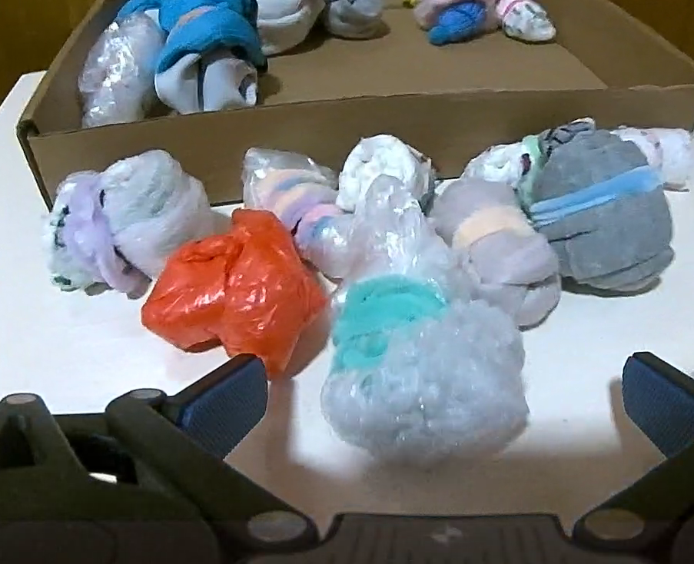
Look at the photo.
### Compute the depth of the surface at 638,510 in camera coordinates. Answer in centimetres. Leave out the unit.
6.2

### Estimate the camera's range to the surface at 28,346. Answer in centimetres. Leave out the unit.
17.9

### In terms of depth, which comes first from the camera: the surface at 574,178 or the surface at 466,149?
surface at 574,178

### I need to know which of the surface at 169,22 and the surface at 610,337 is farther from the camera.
surface at 169,22

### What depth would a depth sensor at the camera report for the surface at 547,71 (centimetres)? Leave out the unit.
31.5

